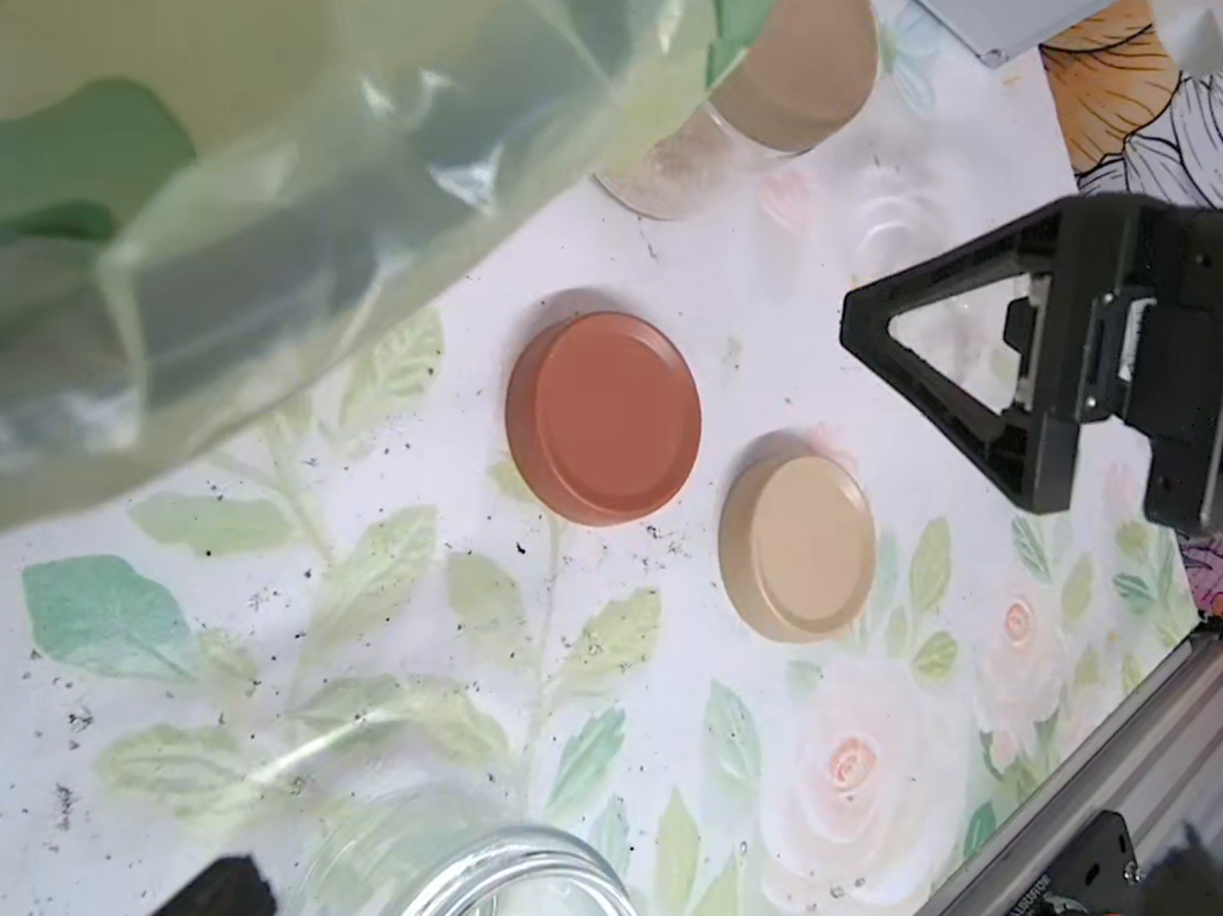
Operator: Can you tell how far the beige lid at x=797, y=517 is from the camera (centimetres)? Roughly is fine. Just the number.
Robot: 42
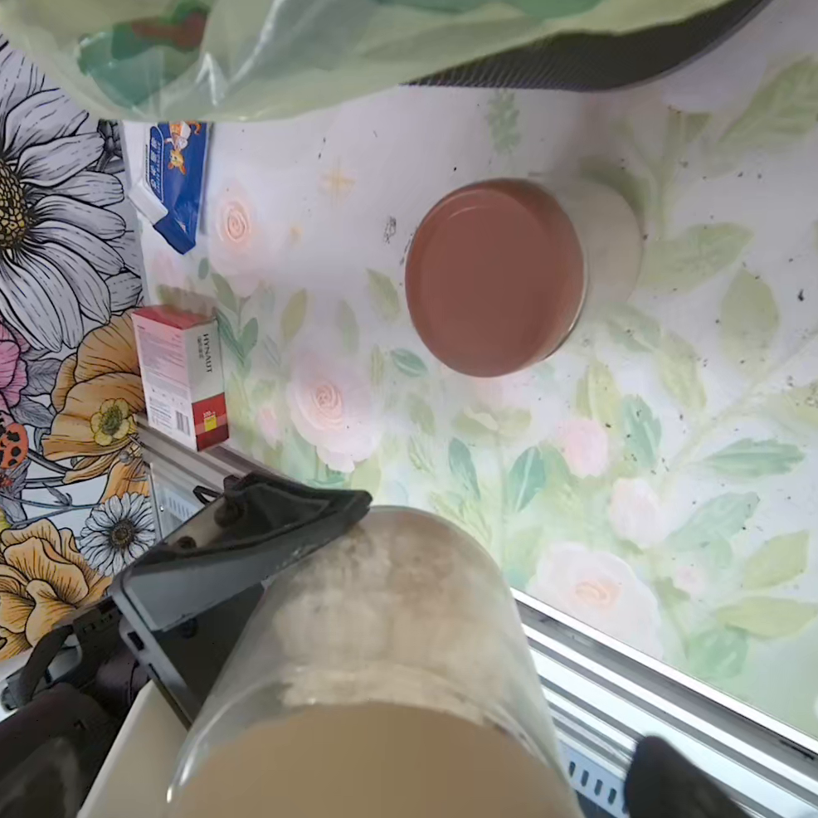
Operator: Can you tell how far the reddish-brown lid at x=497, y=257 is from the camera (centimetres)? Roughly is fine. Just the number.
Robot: 24
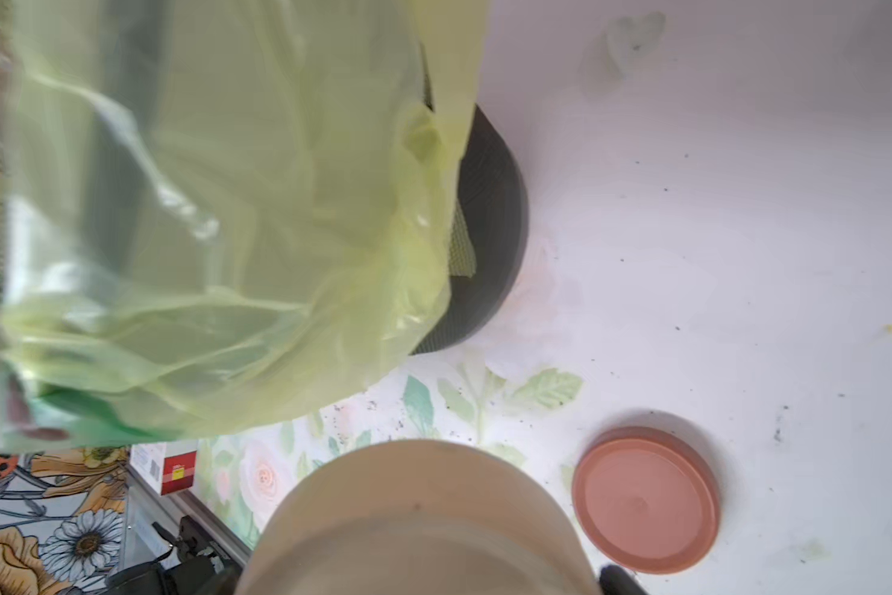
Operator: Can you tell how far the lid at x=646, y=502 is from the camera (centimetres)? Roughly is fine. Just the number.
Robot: 26
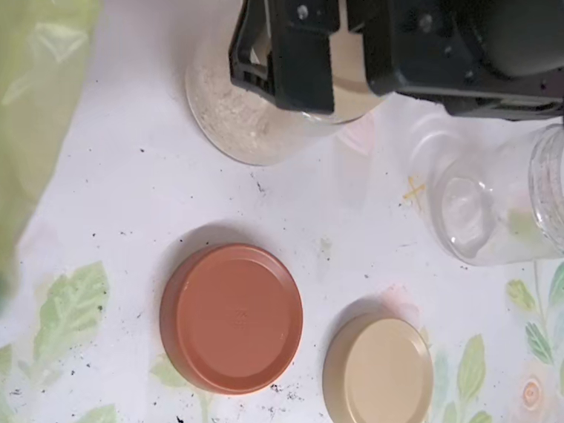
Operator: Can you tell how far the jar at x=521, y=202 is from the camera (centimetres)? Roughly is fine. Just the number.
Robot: 33
